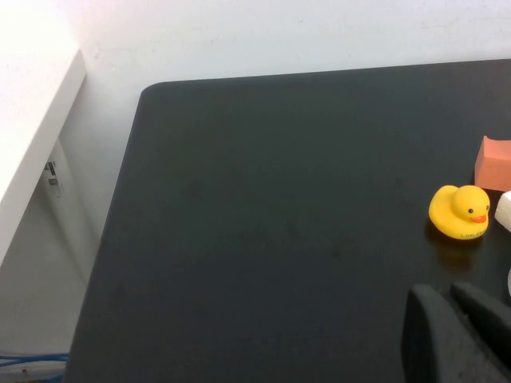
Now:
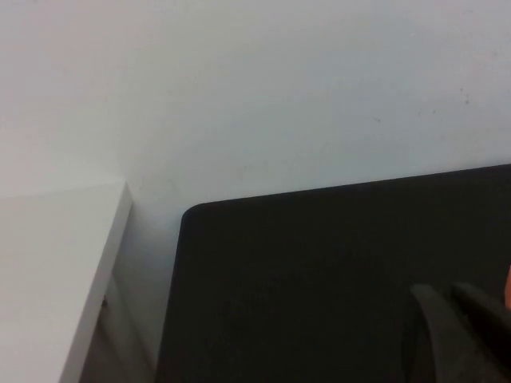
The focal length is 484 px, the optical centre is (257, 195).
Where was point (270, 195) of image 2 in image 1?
[237, 77]
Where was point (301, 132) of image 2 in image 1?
[275, 6]
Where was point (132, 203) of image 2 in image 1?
[85, 74]
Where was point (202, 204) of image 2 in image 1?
[162, 83]
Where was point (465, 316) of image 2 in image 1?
on the gripper
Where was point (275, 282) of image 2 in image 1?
[235, 151]
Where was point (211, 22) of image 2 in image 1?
out of view
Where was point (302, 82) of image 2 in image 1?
out of view
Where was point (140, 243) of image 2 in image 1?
[93, 122]
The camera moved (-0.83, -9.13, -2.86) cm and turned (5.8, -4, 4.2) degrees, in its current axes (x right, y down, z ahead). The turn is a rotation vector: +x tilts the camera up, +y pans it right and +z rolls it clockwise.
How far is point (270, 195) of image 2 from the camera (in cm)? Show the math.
Same point in image 1: (237, 77)
Lens distortion: small
Corrected for the turn = (237, 77) rotated by (-5.8, 4, -4.2) degrees = (264, 128)
Parallax in y = 128 - 195 = -67 px
Pixels from centre = 128 - 195 = -67 px
Depth = (focal length × move down - pixels from centre × move ahead) / parallax = (484 × (-9.13) - (-67) × (-2.86)) / (-67) = (-4418.92 - 191.62) / (-67) = -4610.54 / (-67) = 68.8 cm
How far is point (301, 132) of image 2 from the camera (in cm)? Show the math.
Same point in image 1: (275, 6)
Lens distortion: small
Corrected for the turn = (275, 6) rotated by (-5.8, 4, -4.2) degrees = (296, 58)
Parallax in y = 58 - 132 = -74 px
Pixels from centre = 58 - 195 = -137 px
Depth = (focal length × move down - pixels from centre × move ahead) / parallax = (484 × (-9.13) - (-137) × (-2.86)) / (-74) = (-4418.92 - 391.82) / (-74) = -4810.74 / (-74) = 65.0 cm
